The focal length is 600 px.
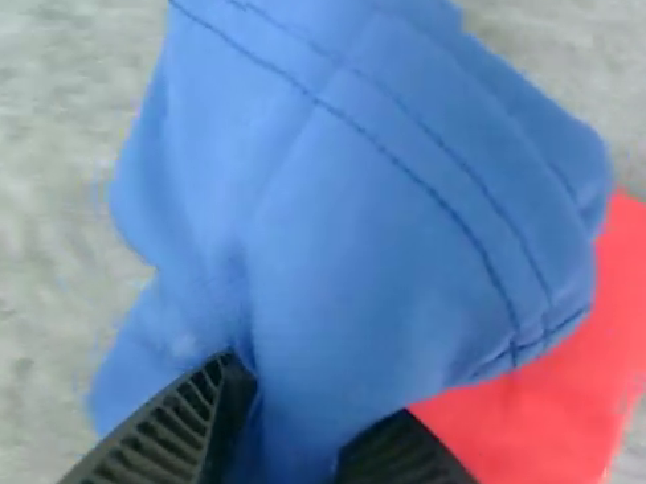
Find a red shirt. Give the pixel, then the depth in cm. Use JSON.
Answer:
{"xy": [548, 400], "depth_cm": 22.1}

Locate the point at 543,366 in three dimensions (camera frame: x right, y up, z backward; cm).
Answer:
(8.2, -4.7, -22.1)

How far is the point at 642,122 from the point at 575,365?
16.8 cm

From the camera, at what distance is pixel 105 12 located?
26.6 centimetres

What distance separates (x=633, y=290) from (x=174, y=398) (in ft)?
0.581

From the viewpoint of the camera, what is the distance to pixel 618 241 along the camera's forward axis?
0.726 feet

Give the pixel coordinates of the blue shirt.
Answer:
(363,187)

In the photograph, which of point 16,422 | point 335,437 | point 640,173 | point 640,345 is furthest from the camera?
point 640,173

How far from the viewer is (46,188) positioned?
0.254 meters

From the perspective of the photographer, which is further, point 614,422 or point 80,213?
point 80,213

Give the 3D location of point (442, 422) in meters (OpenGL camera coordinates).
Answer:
(0.045, -0.068, -0.224)

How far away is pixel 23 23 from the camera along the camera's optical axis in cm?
25.8

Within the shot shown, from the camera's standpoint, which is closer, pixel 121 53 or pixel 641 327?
pixel 641 327

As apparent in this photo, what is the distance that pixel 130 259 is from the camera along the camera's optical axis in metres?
0.259

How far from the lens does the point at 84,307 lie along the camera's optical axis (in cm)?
25.4

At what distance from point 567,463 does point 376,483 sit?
0.516 feet

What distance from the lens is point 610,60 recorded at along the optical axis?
320 mm

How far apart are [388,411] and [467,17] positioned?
0.824 ft

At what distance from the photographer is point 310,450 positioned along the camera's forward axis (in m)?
0.109
